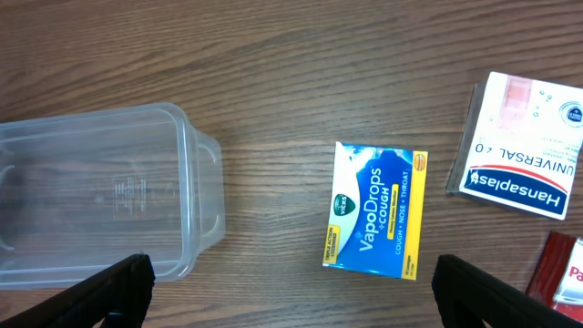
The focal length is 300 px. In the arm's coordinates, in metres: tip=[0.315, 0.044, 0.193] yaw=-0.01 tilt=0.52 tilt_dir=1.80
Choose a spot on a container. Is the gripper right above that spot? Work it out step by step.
Container: pixel (112, 196)
Where the gripper would land: (317, 214)
Gap right in the image ≈ -0.232 m
Gap up in the image ≈ 0.014 m
Image right, in the arm's axes = (cos(yaw), sin(yaw)) = (cos(-0.01), sin(-0.01)) = (1.000, -0.010)
Image up, in the arm's axes = (-sin(yaw), cos(yaw)) = (0.010, 1.000)
Move = gap right × image right + gap up × image up = -0.232 × (1.000, -0.010) + 0.014 × (0.010, 1.000) = (-0.232, 0.016) m
New position = tip + move = (0.315, 0.044) + (-0.232, 0.016) = (0.083, 0.060) m
Distance to move = √((-0.232)² + 0.016²) = 0.233 m
Lined up (within 0.02 m)? 0.233 ≥ 0.02, so no
